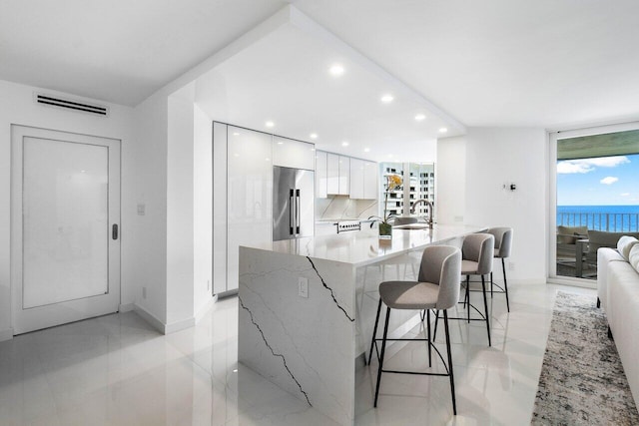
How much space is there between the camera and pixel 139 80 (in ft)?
9.43

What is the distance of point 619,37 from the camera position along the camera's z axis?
2.24 m

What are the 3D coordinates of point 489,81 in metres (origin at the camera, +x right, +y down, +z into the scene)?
(1.62, -1.26, 3.04)

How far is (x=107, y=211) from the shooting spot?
3.57 meters

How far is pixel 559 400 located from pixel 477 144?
3779 millimetres

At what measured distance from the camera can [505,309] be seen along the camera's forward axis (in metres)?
3.67

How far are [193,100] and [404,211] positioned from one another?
569 centimetres

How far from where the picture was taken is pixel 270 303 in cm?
219

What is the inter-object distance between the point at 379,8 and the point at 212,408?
2580 mm

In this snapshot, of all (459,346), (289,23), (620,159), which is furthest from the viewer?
(620,159)

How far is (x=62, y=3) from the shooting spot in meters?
1.81

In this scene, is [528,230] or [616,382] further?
[528,230]

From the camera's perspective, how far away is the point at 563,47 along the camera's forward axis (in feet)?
7.79

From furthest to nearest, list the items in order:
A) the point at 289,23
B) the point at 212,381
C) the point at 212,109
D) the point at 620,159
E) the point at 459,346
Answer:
the point at 620,159 → the point at 212,109 → the point at 459,346 → the point at 212,381 → the point at 289,23

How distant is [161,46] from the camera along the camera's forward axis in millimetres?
2281

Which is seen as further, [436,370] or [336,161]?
[336,161]

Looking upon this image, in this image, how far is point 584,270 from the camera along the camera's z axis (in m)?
4.79

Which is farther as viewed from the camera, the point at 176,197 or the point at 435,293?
the point at 176,197

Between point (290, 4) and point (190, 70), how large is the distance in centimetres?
123

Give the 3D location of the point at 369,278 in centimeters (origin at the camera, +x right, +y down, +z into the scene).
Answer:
(38, 49, 238)

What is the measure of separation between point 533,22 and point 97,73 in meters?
3.34

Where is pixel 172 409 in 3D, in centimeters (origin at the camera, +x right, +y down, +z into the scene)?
(-87, 117, 189)

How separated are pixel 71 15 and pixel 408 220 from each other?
14.3 ft
